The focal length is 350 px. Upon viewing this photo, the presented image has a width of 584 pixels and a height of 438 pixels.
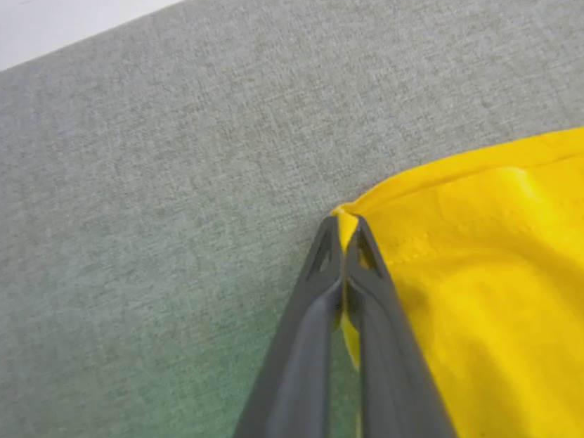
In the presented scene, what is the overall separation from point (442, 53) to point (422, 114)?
0.073 feet

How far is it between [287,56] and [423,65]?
1.73 inches

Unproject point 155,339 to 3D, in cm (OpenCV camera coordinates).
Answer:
(-3.8, 3.3, 10.1)

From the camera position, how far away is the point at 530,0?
0.101 meters

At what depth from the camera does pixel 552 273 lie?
0.297 feet

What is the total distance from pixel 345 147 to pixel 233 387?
0.249ft

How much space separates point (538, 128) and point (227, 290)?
0.349 feet

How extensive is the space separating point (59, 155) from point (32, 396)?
70 mm

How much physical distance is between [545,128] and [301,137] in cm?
7.6

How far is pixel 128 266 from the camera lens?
10.5 centimetres

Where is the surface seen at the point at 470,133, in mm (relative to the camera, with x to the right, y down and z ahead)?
(55, -27, 99)

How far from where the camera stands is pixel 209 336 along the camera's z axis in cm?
10.0

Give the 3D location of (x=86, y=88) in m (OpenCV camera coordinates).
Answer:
(-0.066, -0.042, 0.114)

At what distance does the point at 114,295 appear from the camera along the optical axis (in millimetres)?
104

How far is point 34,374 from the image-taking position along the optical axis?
10.4 cm

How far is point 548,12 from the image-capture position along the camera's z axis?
0.327ft

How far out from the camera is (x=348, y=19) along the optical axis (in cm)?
10.7

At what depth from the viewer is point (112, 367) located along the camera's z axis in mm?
102
